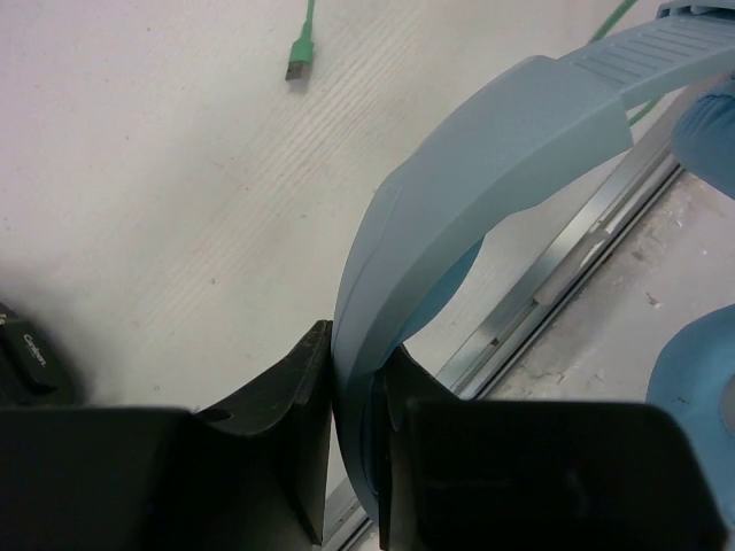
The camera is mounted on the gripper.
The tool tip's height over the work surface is 15.8 centimeters.
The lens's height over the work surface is 30.5 centimeters.
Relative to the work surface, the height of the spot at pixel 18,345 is 4.1 centimeters.
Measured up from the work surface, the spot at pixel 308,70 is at 0.0 centimeters.
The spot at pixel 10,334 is 4.1 centimeters above the work surface.
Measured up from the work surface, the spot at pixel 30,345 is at 3.4 centimeters.
